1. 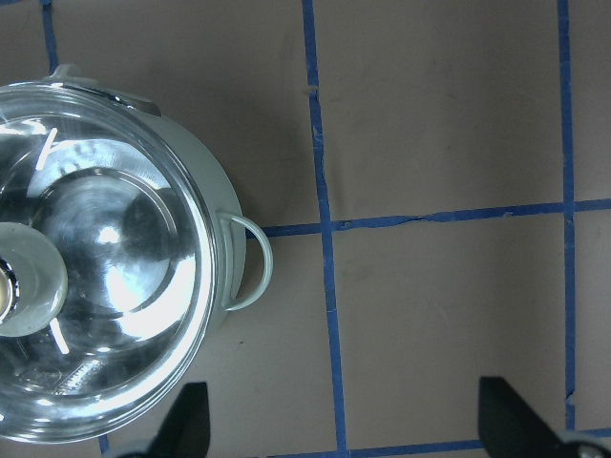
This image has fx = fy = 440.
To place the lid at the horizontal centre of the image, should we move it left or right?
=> right
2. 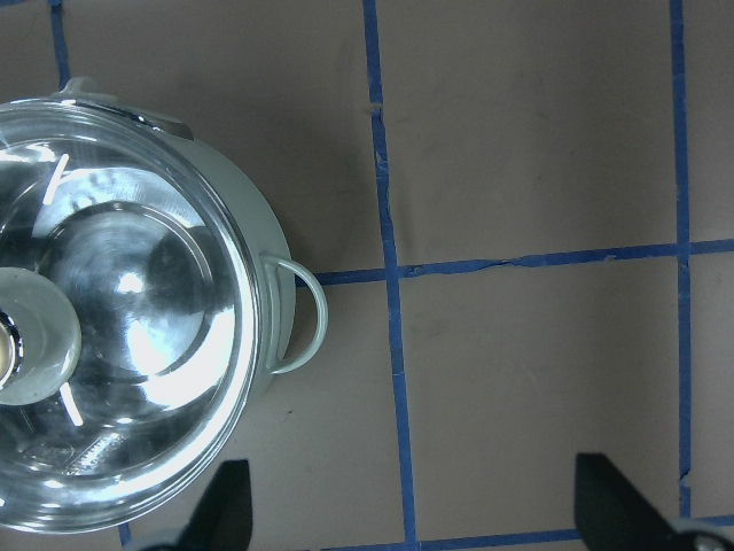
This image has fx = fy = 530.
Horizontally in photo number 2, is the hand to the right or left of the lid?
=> right
